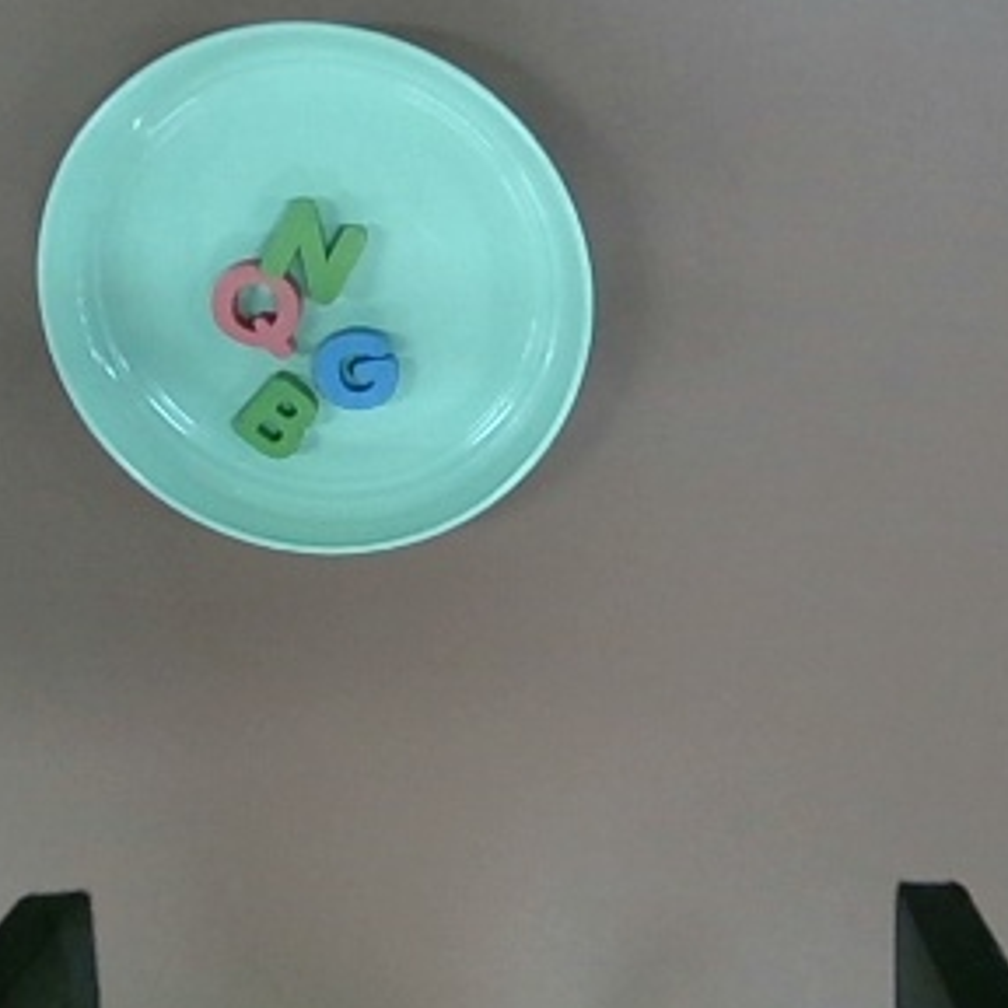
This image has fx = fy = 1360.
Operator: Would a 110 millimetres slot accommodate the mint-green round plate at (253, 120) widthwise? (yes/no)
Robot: No
